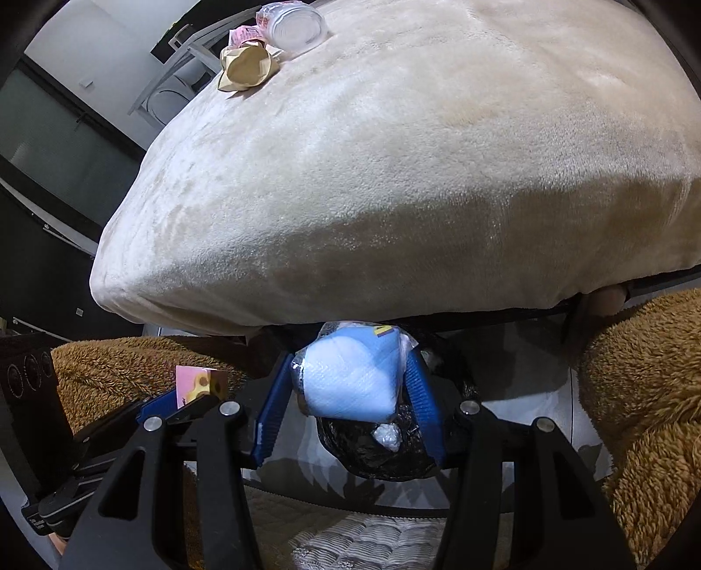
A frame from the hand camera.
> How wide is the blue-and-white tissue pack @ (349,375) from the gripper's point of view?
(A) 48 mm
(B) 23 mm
(A)
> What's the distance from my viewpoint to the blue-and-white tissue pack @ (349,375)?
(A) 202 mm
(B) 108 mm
(B)
